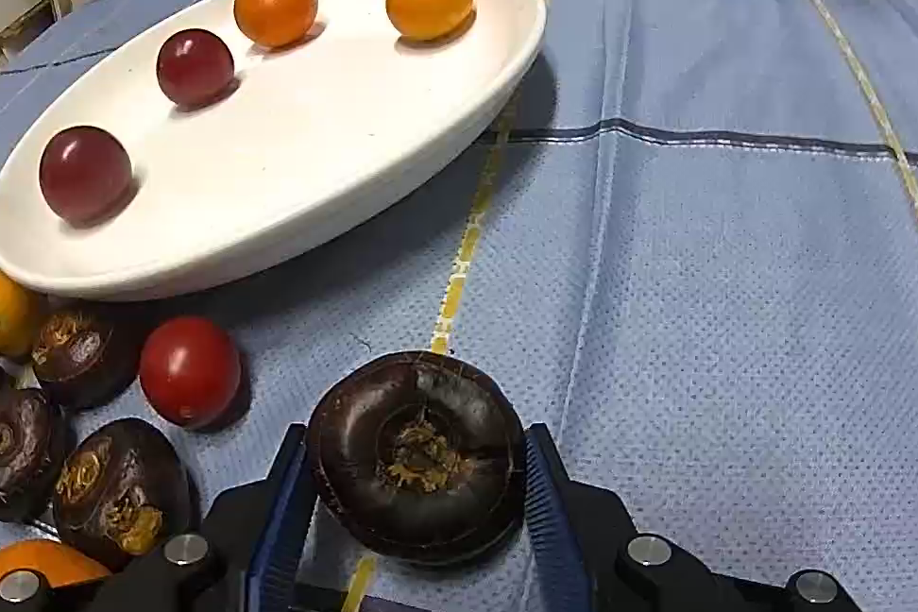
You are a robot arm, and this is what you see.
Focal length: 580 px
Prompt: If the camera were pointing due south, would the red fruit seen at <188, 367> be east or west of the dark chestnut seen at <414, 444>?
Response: East

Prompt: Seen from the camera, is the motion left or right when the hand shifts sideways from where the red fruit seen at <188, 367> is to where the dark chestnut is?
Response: Right

